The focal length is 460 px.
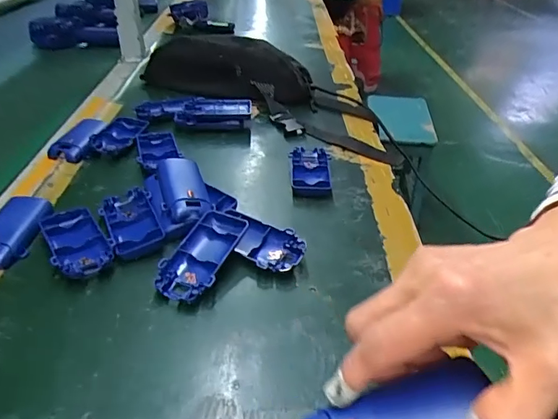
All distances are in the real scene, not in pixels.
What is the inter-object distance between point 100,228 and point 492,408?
0.356 meters

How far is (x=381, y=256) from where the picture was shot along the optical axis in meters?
0.426

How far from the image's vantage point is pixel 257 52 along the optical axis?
0.720 m

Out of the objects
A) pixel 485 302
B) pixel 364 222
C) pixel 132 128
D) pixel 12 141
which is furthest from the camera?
pixel 12 141

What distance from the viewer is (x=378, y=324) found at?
8.06 inches

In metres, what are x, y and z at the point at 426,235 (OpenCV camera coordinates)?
(0.578, 0.103, 1.790)

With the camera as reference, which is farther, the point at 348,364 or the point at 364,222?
the point at 364,222

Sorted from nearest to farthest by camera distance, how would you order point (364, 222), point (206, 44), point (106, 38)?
1. point (364, 222)
2. point (206, 44)
3. point (106, 38)

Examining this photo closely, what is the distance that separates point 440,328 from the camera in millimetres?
188

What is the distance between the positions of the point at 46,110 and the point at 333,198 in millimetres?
735

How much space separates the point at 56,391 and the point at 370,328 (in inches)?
8.67

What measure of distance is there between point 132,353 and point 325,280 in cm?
16.6

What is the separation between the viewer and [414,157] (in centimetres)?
157.2

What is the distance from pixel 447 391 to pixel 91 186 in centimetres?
43.7

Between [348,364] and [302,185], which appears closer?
[348,364]

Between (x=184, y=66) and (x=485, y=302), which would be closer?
(x=485, y=302)

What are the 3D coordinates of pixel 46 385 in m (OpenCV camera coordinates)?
(-0.154, 0.117, 0.304)

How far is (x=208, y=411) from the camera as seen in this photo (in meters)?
0.294

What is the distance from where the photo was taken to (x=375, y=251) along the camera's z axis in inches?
16.99

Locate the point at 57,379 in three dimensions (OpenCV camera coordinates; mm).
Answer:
(-149, 114, 308)

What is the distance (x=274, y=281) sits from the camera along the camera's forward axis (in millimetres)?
395

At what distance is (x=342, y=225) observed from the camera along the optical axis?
1.534 ft

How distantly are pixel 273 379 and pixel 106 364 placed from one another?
0.118 metres
